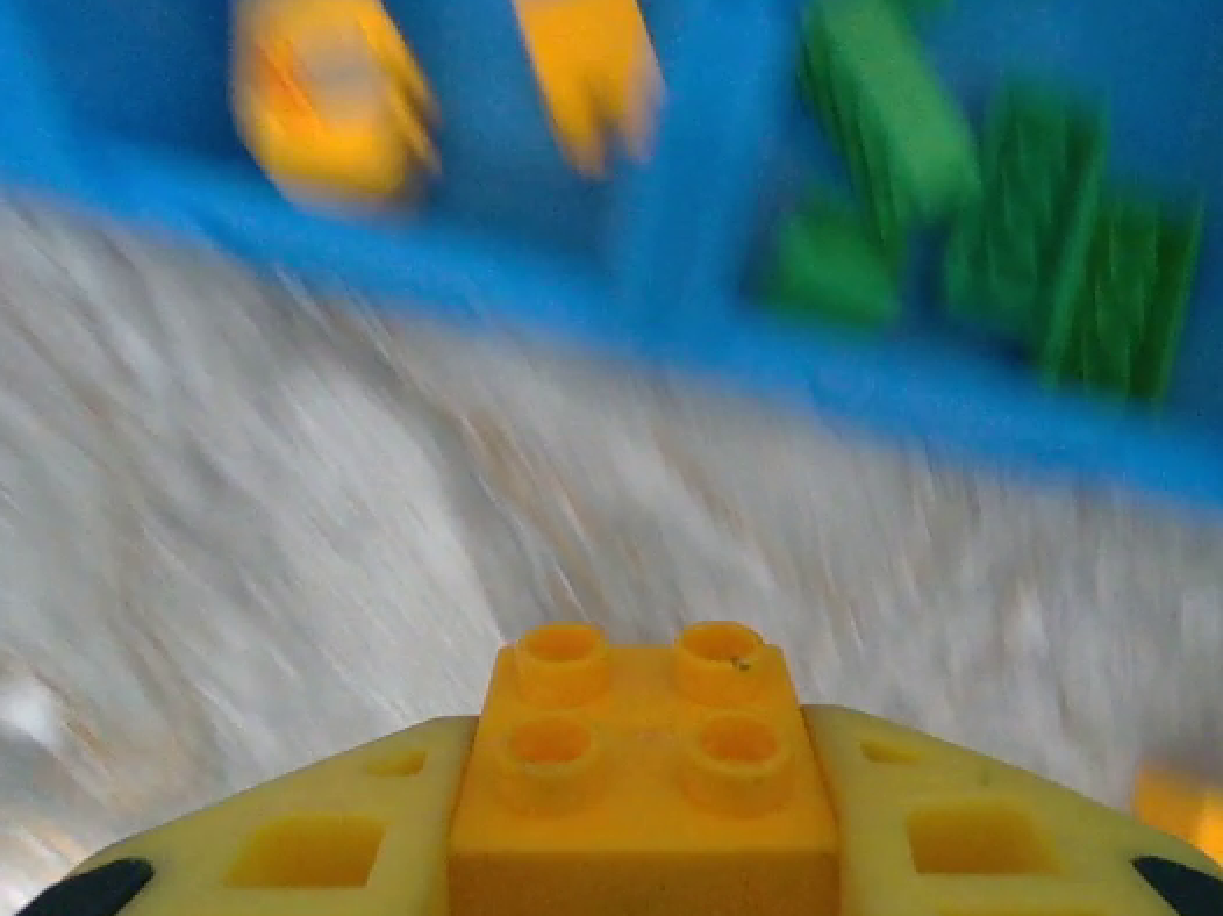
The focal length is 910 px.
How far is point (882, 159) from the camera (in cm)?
24.7
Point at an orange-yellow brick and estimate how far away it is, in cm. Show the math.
Position in the image: (645, 817)
Endpoints: (459, 798), (826, 798)
Apparent span = 826 - 459 = 367 px
Physical span ~ 2.9 cm
Distance = focal length * physical span / apparent span = 910 * 2.9 / 367 = 7.2 cm
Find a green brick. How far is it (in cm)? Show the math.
Position in the image: (893, 124)
Endpoints: (823, 126), (931, 72)
Apparent span = sqrt((931 - 823)**2 + (126 - 72)**2) = 121 px
Physical span ~ 3.3 cm
Distance = focal length * physical span / apparent span = 910 * 3.3 / 121 = 24.8 cm
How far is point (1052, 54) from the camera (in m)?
0.278
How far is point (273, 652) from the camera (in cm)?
26.0
